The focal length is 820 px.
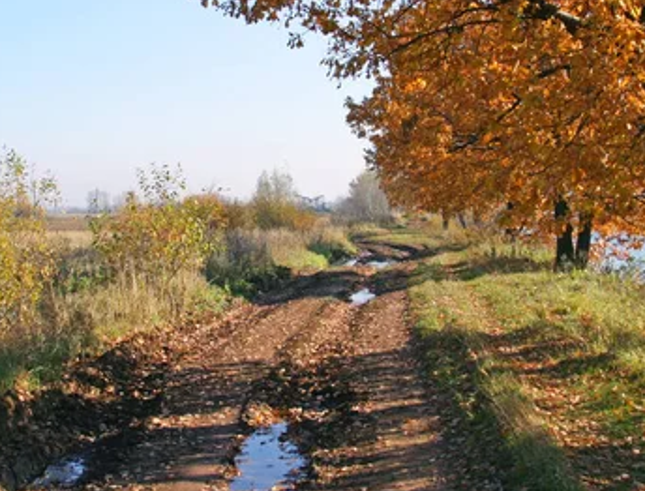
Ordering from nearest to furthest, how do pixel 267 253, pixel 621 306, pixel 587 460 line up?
pixel 587 460 → pixel 621 306 → pixel 267 253

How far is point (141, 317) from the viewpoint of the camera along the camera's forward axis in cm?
1595

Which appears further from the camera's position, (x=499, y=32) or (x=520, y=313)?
(x=520, y=313)

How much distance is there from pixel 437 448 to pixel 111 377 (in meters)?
5.45

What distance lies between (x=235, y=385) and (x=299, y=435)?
2.52m

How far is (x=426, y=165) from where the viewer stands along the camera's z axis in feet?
70.9

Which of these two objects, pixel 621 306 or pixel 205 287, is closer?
pixel 621 306

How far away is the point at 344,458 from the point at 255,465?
0.93 metres

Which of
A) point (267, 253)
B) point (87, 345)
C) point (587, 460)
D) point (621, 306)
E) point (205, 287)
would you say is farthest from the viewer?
point (267, 253)

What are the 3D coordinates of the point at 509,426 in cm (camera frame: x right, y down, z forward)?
(187, 180, 814)

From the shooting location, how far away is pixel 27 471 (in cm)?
858

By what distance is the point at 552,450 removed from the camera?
23.8 ft

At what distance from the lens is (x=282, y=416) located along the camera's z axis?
420 inches

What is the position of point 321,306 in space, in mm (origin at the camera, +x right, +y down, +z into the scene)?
(-3, 1546, 21057)

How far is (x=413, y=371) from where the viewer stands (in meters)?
12.6

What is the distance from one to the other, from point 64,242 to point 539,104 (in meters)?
9.97

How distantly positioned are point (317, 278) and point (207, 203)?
25.2 feet

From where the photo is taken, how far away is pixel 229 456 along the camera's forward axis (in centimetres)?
889

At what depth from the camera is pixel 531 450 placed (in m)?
7.34

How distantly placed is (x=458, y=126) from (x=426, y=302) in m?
4.58

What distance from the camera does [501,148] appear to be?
34.8ft

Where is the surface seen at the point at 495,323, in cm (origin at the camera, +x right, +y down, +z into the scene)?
(337, 151, 1578)

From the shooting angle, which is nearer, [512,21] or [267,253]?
[512,21]
